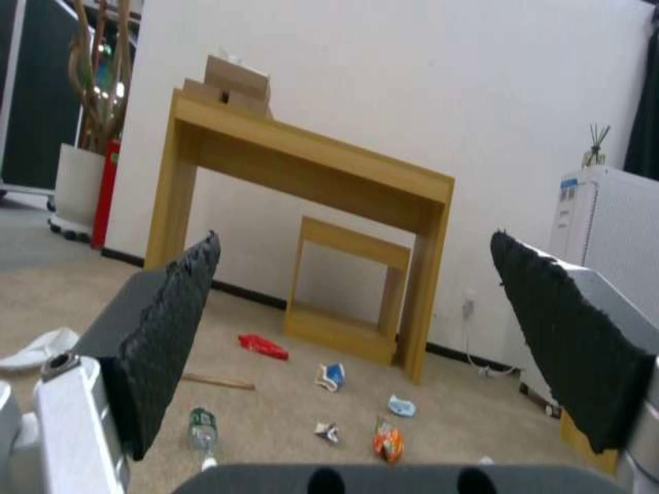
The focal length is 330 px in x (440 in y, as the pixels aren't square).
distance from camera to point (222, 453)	78 cm
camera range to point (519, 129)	223 cm
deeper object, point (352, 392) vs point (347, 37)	point (347, 37)
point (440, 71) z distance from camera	218 cm
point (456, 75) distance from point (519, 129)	51 cm
